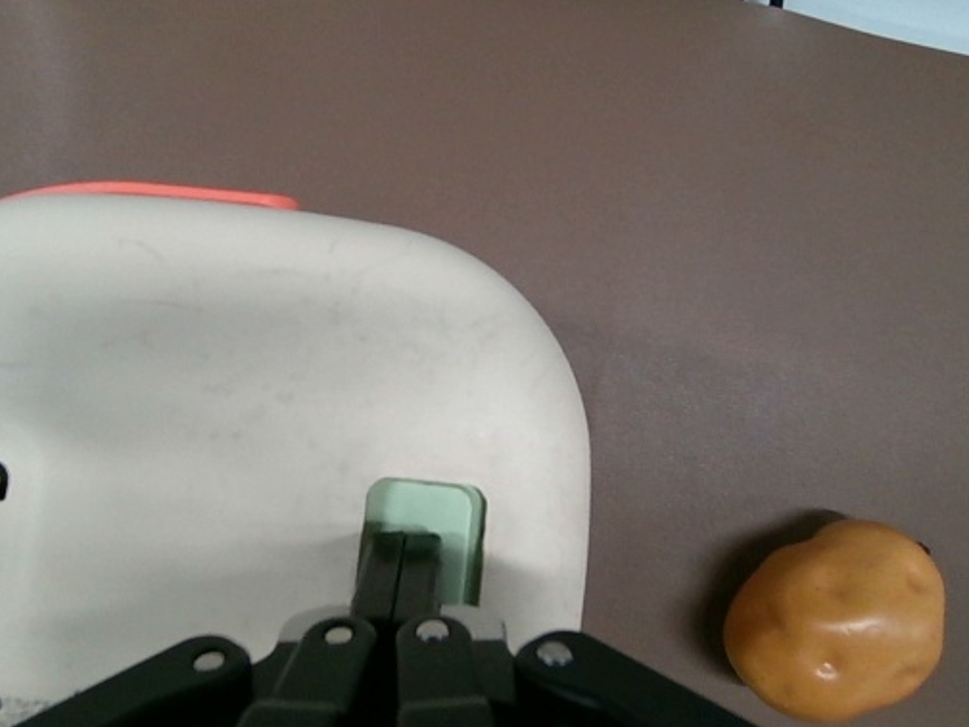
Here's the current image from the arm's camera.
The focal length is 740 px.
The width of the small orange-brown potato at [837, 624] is 0.089 meters.
